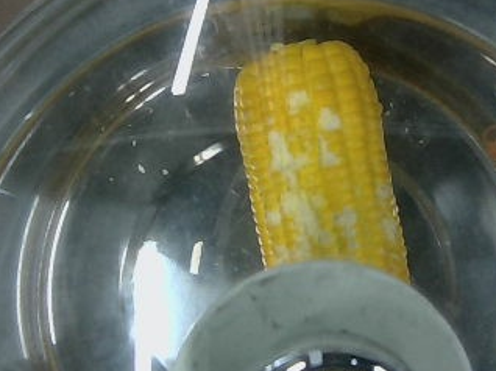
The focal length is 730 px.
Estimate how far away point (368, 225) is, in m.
0.237
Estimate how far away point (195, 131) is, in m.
0.282
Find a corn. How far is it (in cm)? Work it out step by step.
Position in the image: (308, 114)
Edges: (249, 180), (386, 155)
Span in pixels = √((386 − 249)² + (180 − 155)²) = 139 px
Real span ≈ 4.7 cm
Depth = focal length × real span ÷ span in pixels = 730 × 4.7 ÷ 139 = 24.7 cm
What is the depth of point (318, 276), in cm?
16.0
